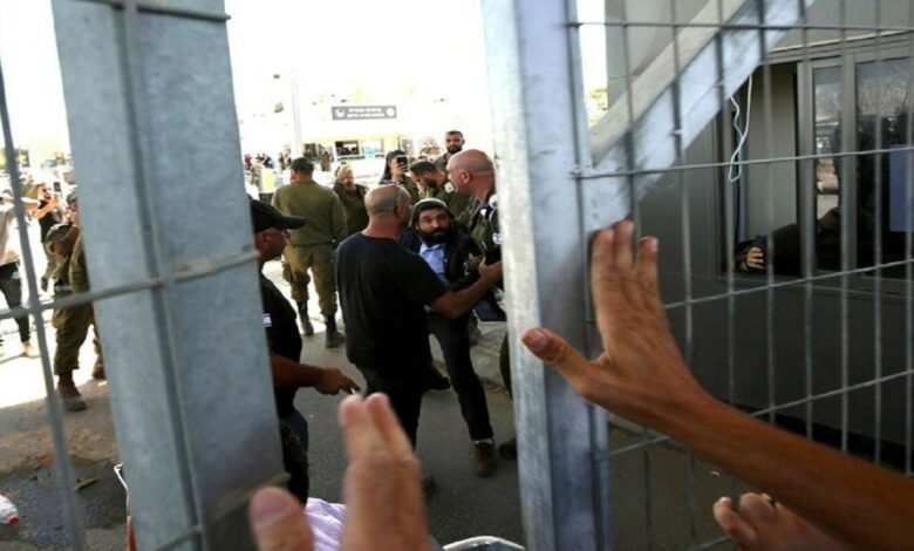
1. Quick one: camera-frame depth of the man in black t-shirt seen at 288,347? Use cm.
494.2 cm
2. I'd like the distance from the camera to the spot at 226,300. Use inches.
102.7 in
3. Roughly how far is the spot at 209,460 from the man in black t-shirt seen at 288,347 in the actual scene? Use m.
2.352 m
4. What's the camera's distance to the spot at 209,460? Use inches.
102.3 in
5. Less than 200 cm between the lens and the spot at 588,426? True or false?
false
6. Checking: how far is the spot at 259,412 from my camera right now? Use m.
2.655 m
